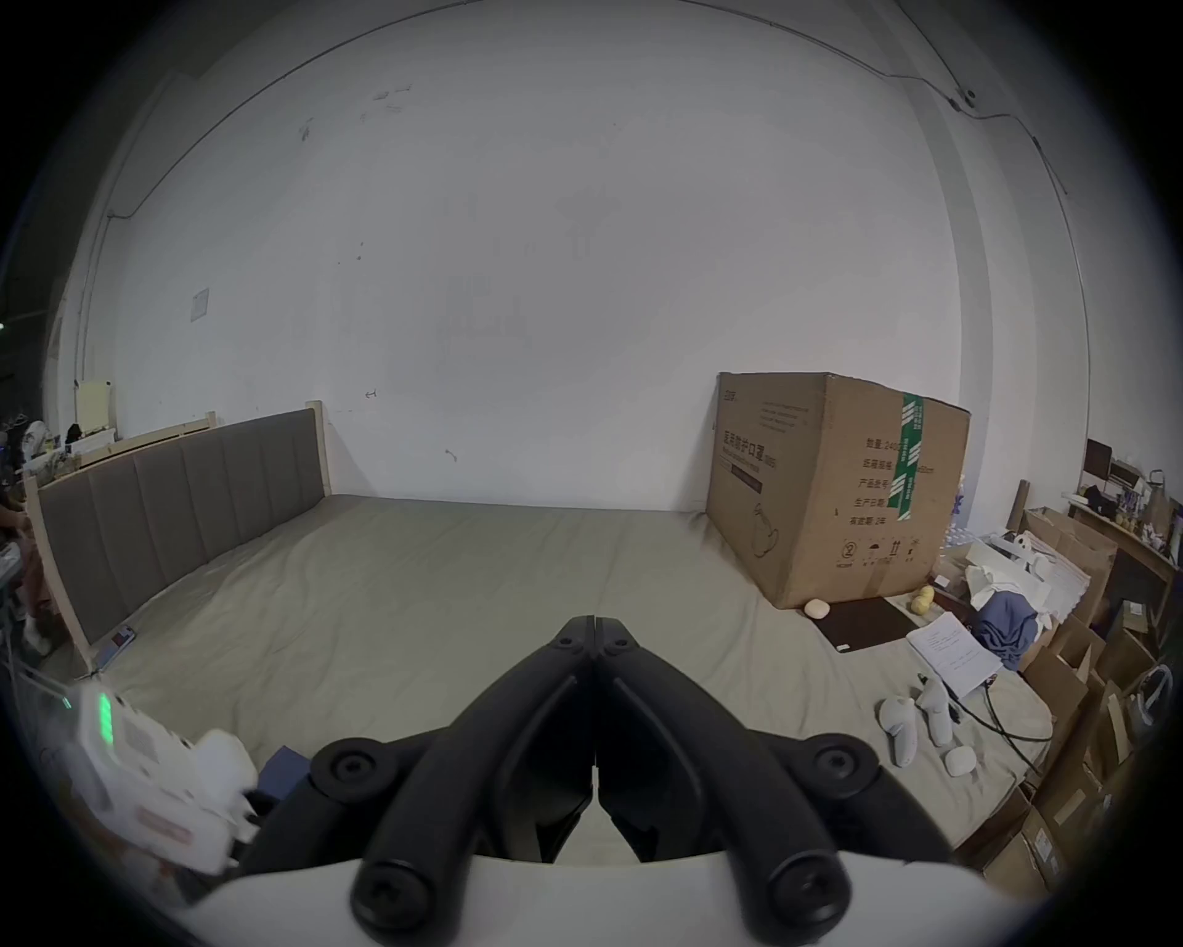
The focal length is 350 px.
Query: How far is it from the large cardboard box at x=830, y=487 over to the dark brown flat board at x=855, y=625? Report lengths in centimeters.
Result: Approximately 31.2 centimeters.
